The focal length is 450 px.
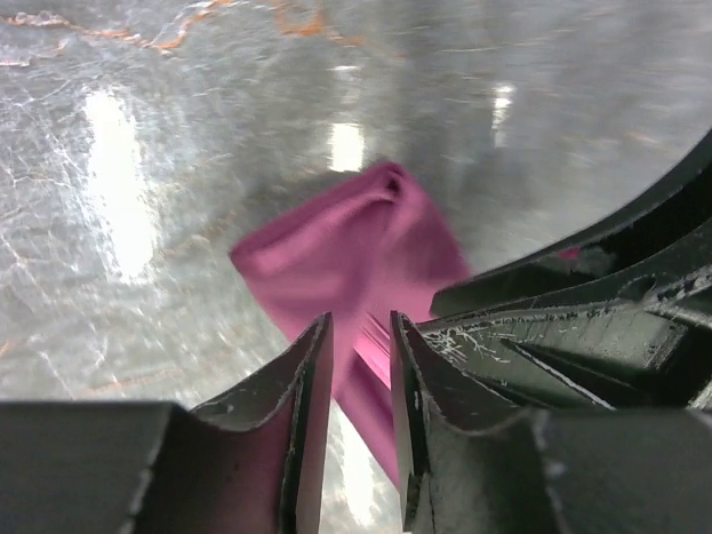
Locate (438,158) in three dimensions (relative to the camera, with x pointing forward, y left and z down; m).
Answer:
(0.192, -0.035, -0.047)

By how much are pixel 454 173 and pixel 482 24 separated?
5.9cm

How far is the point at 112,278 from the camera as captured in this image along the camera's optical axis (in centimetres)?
17.5

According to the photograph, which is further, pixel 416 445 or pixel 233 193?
pixel 233 193

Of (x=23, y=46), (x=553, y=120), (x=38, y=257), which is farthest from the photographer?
(x=553, y=120)

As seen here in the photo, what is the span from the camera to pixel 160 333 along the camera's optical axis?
18.9cm

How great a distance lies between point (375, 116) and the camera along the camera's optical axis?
0.18m

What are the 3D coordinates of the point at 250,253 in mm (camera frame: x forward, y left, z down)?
(184, 43, -6)

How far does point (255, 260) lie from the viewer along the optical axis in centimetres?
18.5

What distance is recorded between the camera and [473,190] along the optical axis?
203 mm

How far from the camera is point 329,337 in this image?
132 mm

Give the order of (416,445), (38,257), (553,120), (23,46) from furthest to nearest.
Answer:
(553,120)
(38,257)
(23,46)
(416,445)

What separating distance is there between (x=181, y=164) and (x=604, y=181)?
19.6 centimetres

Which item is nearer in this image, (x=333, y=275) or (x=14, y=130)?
(x=14, y=130)

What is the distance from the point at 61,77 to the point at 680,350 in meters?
0.21

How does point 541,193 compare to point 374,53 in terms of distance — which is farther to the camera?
point 541,193

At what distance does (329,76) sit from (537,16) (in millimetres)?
90

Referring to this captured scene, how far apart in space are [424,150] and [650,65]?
0.12 m

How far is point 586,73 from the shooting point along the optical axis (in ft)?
0.64

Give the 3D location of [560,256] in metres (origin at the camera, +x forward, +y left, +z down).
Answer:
(0.151, -0.070, -0.004)

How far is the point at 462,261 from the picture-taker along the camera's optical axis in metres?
0.21

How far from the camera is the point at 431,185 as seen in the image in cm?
19.6

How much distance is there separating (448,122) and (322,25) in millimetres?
63
